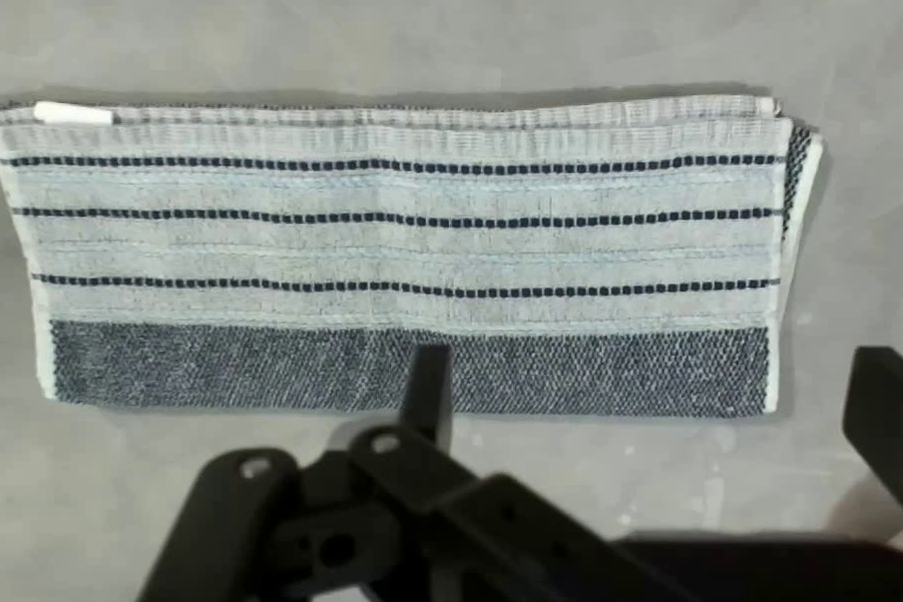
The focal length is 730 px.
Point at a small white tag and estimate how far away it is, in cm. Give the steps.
Location: (73, 114)
Endpoints: (33, 112), (113, 114)
Apparent span = sqrt((113 - 33)^2 + (114 - 112)^2) = 80 px
True span ≈ 4.2 cm
Distance = focal length * true span / apparent span = 730 * 4.2 / 80 = 38.3 cm
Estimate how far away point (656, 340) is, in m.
0.401
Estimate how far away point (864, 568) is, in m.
0.091
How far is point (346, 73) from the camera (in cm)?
37.1
